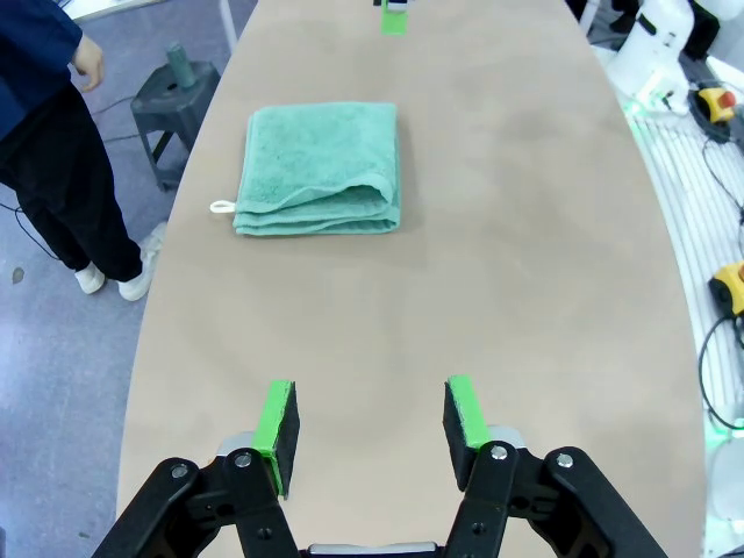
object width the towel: 17.1 cm
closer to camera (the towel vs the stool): the towel
